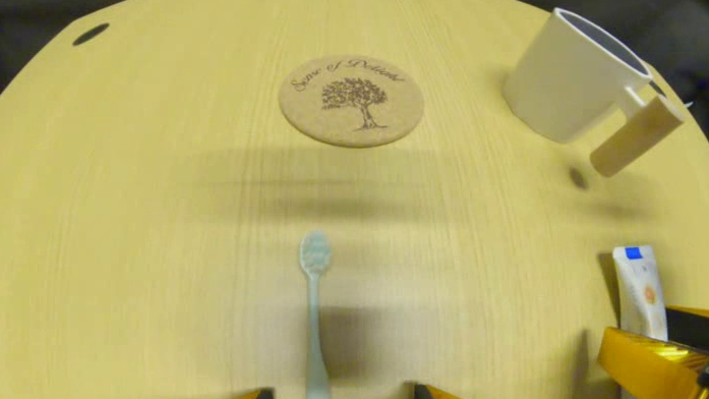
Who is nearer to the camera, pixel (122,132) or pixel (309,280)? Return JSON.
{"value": "pixel (309,280)"}
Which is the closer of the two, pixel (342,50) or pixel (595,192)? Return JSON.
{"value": "pixel (595,192)"}
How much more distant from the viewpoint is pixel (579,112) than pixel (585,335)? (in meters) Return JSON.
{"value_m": 0.030}
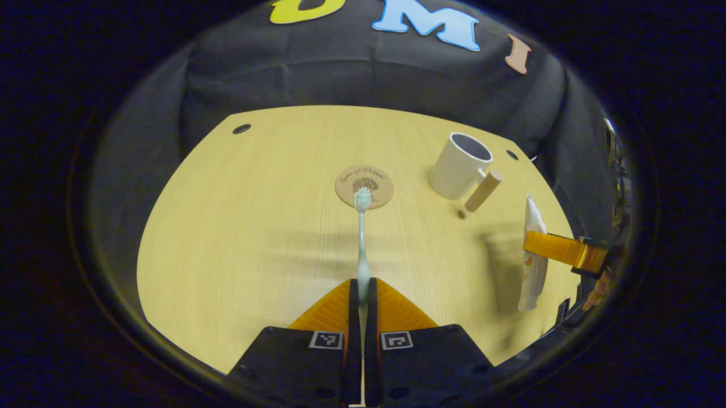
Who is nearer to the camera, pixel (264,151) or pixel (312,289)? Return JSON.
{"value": "pixel (312,289)"}
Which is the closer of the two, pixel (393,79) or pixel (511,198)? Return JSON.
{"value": "pixel (511,198)"}
